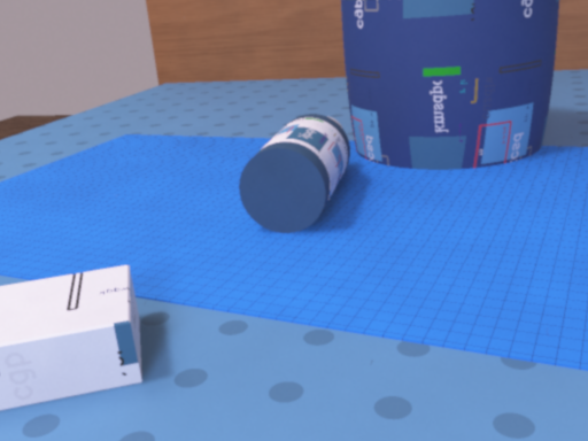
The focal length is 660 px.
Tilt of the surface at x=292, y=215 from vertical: 0°
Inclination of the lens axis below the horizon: 20°
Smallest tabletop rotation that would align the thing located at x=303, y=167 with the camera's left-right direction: 77°
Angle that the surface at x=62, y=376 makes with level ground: 90°
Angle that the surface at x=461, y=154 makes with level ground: 83°
